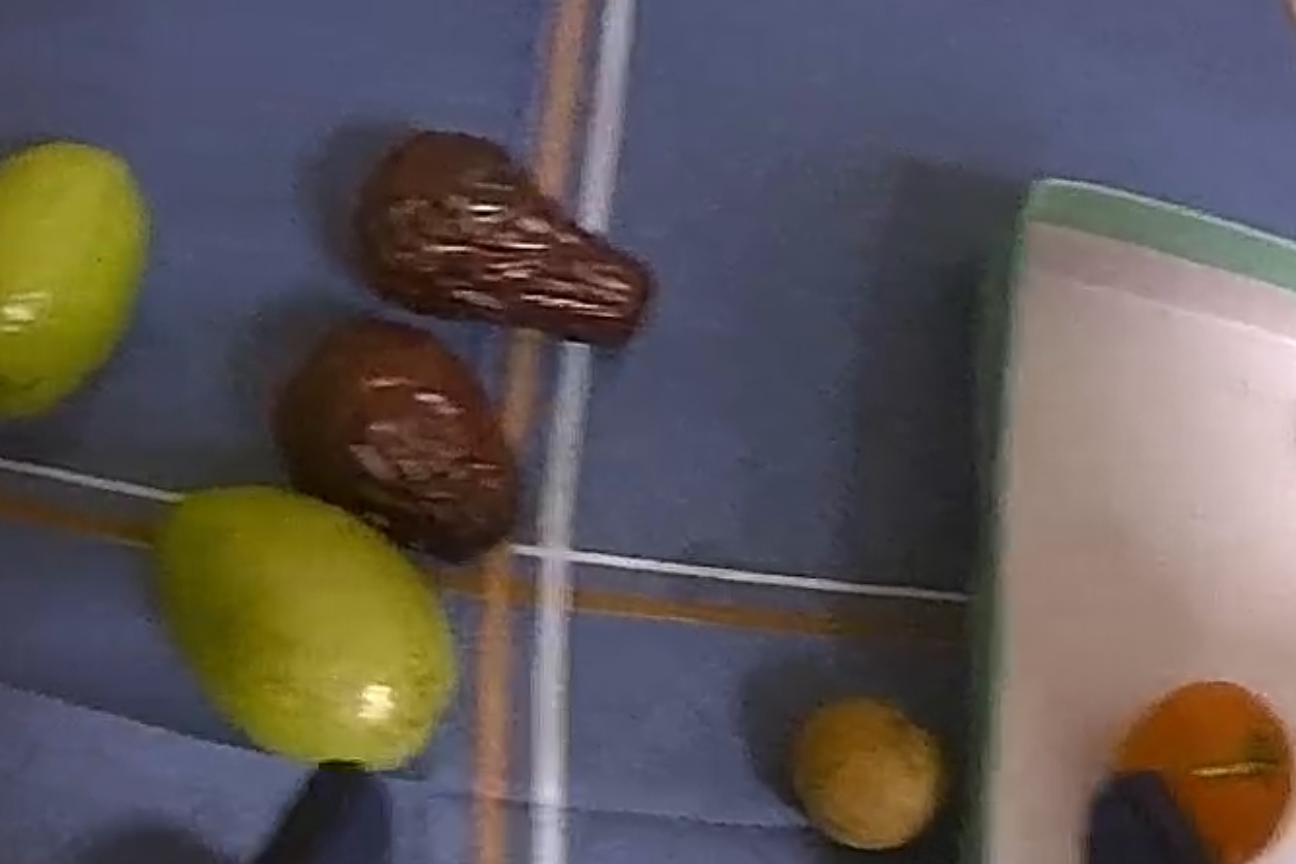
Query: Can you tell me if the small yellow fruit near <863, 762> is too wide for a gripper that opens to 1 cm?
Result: Yep.
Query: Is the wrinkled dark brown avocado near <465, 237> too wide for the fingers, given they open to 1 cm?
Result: Yep.
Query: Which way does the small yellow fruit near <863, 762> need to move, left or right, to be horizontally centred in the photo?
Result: Left.
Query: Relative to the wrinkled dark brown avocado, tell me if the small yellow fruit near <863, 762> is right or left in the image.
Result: Right.
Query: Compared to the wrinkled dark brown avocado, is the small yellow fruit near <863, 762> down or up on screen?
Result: Down.
